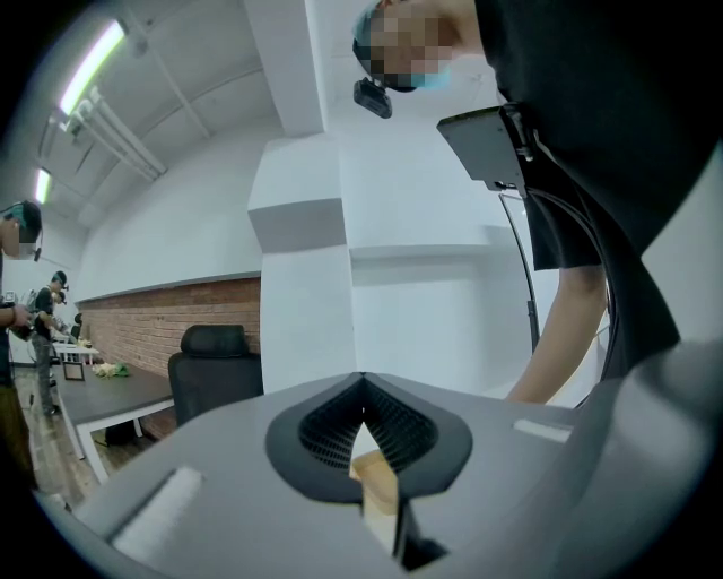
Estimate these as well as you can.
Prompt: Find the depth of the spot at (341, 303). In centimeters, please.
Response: 71.7 cm.

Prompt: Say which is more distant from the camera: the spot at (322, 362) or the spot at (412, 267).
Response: The spot at (412, 267).

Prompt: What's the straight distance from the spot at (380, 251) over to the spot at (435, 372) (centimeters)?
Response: 72.8 cm.

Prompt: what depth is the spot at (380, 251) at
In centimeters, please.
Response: 89.1 cm.

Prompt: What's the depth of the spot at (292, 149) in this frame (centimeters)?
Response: 68.1 cm.

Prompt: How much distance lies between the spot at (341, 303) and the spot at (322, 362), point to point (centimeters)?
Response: 26.2 cm.

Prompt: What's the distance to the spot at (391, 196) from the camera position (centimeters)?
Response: 84.1 cm.

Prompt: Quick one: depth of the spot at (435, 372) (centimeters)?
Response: 83.5 cm.

